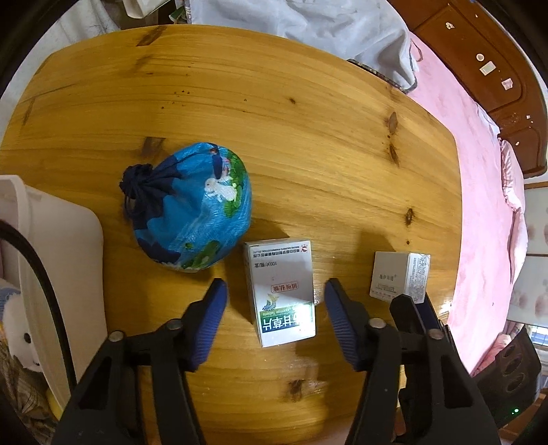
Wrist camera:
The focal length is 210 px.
Can you tell if pixel <292, 130> is more than 300 mm away from the camera?
A: Yes
B: No
=> B
Camera-to-pixel <321, 95> range?
A: 150 mm
B: 1237 mm
C: 612 mm
D: 303 mm
=> A
distance from camera to pixel <182, 119>?
A: 199 mm
B: 76 mm
C: 123 mm
D: 321 mm
=> C
